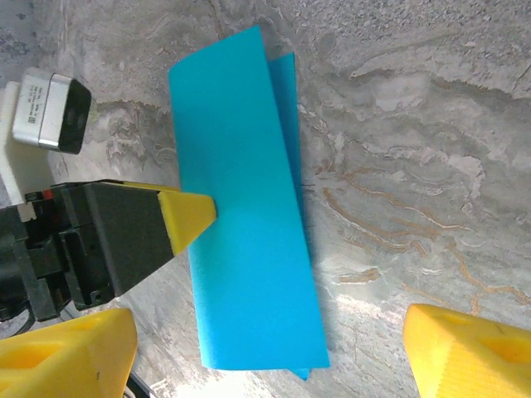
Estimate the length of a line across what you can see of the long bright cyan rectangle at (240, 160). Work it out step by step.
Actual size ≈ 21.0 cm
Edge pixels: (226, 38), (266, 369)
Apparent size = sqrt((266 - 226)^2 + (369 - 38)^2) = 333 px
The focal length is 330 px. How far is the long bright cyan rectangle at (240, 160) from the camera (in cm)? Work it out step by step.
Distance from the camera = focal length * actual size / apparent size = 330 * 21.0 / 333 = 20.8 cm
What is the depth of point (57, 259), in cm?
15.5
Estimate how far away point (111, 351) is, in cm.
8.1
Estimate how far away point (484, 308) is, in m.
0.130
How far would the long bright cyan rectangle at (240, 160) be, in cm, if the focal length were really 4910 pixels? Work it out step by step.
Distance from the camera = focal length * actual size / apparent size = 4910 * 21.0 / 333 = 309.6 cm
